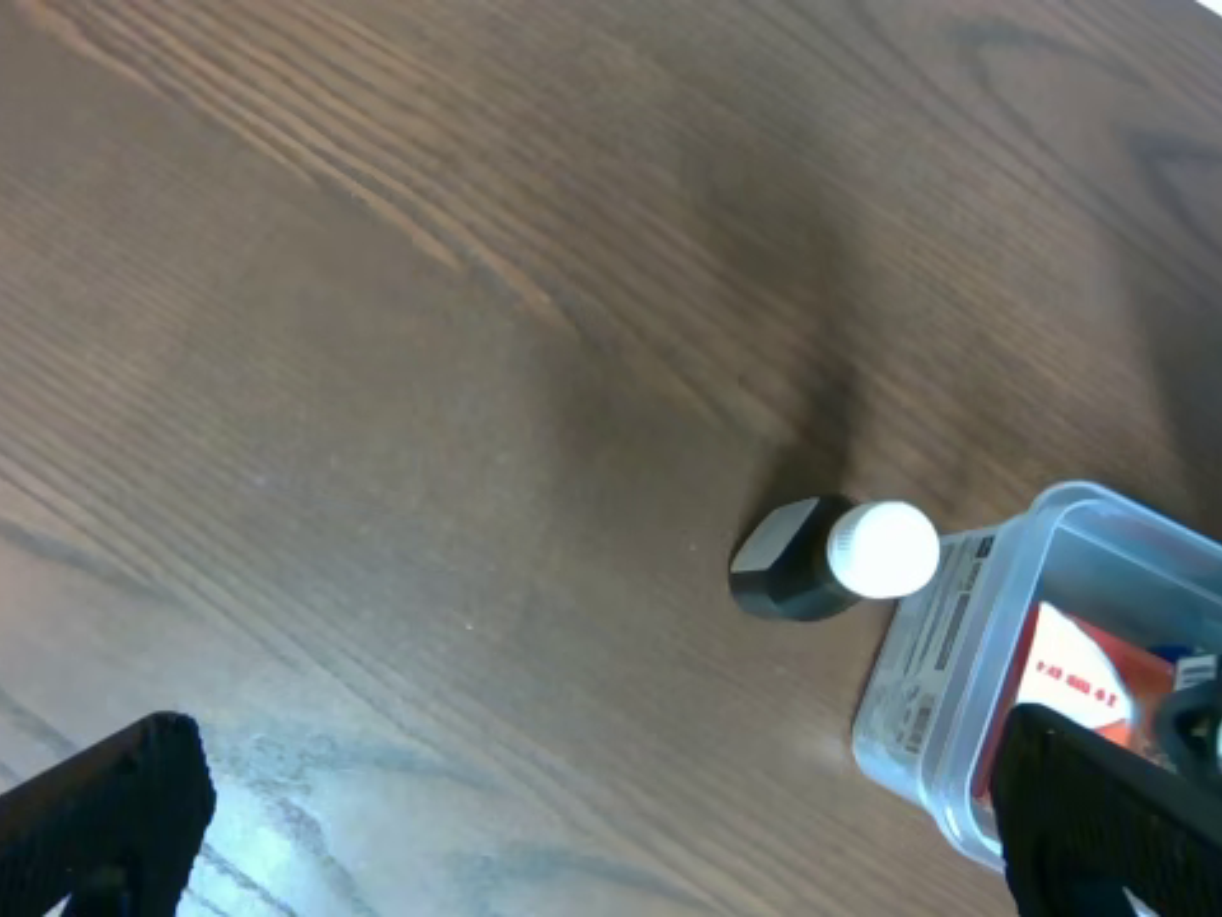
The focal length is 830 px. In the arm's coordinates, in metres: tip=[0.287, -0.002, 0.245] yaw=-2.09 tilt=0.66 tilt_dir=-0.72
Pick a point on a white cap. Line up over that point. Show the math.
White cap: pixel (884, 536)
Where the gripper would land: (485, 652)
Gap right in the image ~ 0.117 m
Gap up in the image ~ 0.041 m
Image right, in the arm's axes = (cos(yaw), sin(yaw)) = (cos(-2.09), sin(-2.09)) = (-0.496, -0.868)
Image up, in the arm's axes = (-sin(yaw), cos(yaw)) = (0.868, -0.496)
Move = gap right * image right + gap up * image up = 0.117 * (-0.496, -0.868) + 0.041 * (0.868, -0.496) = (-0.022, -0.122) m
Goal = tip + move = (0.287, -0.002) + (-0.022, -0.122) = (0.265, -0.124) m
Length of the move = sqrt((-0.022)**2 + (-0.122)**2) = 0.124 m
Lined up already (within 0.02 m)? 0.124 >= 0.02, so no
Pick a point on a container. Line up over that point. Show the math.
Container: pixel (1093, 556)
Where the gripper would land: (485, 652)
Gap right in the image ~ 0.231 m
Gap up in the image ~ 0.039 m
Image right, in the arm's axes = (cos(yaw), sin(yaw)) = (cos(-2.09), sin(-2.09)) = (-0.496, -0.868)
Image up, in the arm's axes = (-sin(yaw), cos(yaw)) = (0.868, -0.496)
Move = gap right * image right + gap up * image up = 0.231 * (-0.496, -0.868) + 0.039 * (0.868, -0.496) = (-0.081, -0.220) m
Goal = tip + move = (0.287, -0.002) + (-0.081, -0.220) = (0.206, -0.222) m
Length of the move = sqrt((-0.081)**2 + (-0.220)**2) = 0.234 m
Lined up already (within 0.02 m)? 0.234 >= 0.02, so no
